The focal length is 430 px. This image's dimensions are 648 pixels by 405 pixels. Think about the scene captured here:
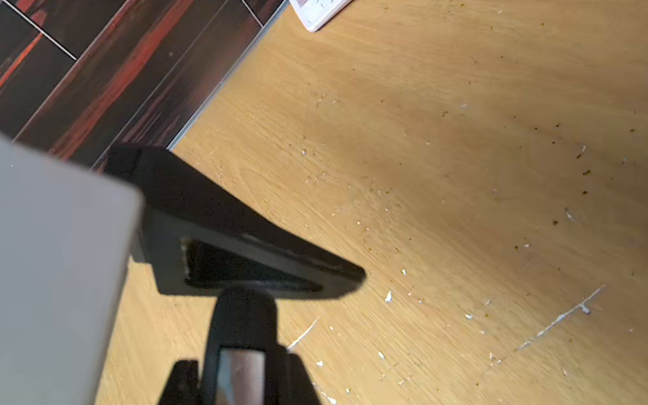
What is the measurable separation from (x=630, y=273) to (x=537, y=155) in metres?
0.088

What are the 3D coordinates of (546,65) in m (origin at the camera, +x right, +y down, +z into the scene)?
(0.169, -0.104, 0.376)

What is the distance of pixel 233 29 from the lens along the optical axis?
24.68 inches

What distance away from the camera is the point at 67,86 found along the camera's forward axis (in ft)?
1.654

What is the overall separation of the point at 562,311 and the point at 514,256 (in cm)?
3.8

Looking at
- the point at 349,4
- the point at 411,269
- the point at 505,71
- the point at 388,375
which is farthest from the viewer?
the point at 349,4

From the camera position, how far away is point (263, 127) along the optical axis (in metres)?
0.499

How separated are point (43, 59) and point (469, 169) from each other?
496mm

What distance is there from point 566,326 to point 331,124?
0.242 meters

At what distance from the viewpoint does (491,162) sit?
361 mm

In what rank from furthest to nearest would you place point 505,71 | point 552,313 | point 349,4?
point 349,4, point 505,71, point 552,313

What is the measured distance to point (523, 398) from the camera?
0.966 feet

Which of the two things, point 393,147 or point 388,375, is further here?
point 393,147

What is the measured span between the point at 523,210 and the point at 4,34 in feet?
1.823

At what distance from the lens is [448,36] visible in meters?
0.433

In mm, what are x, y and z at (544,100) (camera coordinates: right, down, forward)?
(160, -75, 364)

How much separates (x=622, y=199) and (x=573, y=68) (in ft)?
0.342

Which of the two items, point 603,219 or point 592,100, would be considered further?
point 592,100

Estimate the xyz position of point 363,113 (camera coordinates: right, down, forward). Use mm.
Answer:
(35, -84, 439)

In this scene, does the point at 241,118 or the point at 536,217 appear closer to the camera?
the point at 536,217

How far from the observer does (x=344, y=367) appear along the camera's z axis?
34.4cm

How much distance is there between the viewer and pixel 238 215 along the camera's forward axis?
5.23 inches

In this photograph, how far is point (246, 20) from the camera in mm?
634
